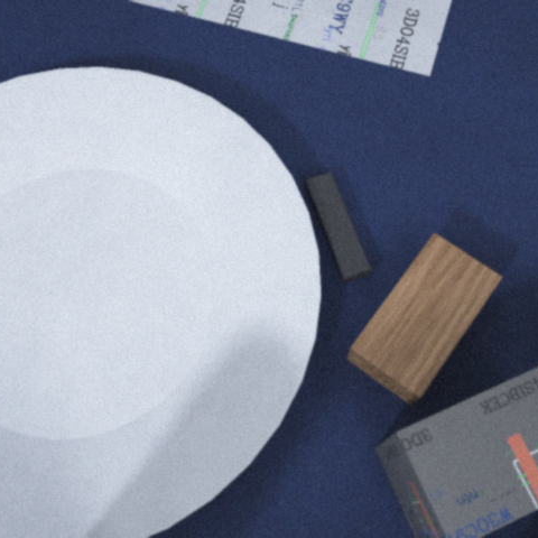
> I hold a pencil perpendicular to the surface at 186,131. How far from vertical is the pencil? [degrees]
About 20°
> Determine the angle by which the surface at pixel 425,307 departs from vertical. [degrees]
About 90°
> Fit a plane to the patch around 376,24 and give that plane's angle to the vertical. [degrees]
About 90°
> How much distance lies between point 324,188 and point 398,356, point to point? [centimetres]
About 10 centimetres
